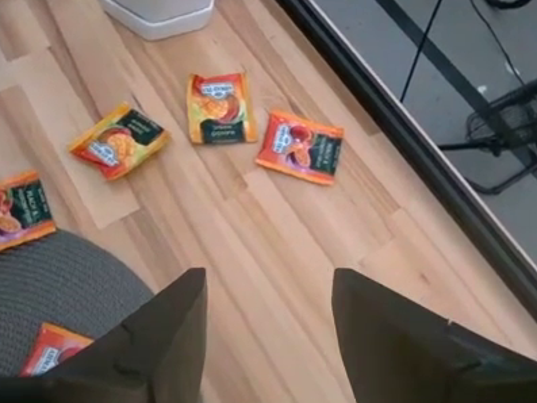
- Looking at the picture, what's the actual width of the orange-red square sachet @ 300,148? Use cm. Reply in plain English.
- The width across the orange-red square sachet @ 300,148 works out to 7.3cm.
